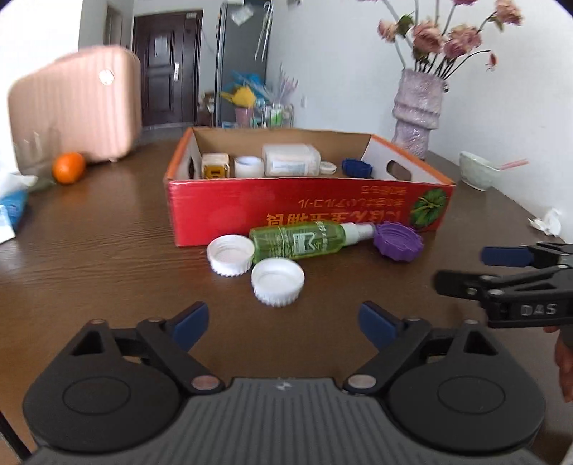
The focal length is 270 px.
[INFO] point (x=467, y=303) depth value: 207 millimetres
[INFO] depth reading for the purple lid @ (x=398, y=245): 242 millimetres
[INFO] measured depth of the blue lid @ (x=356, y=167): 419 millimetres
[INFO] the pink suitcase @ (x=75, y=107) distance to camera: 330 millimetres
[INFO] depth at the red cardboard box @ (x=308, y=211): 247 millimetres
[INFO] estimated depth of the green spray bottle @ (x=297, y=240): 225 millimetres
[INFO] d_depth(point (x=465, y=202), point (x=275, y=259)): 205 millimetres
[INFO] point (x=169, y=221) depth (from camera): 276 millimetres
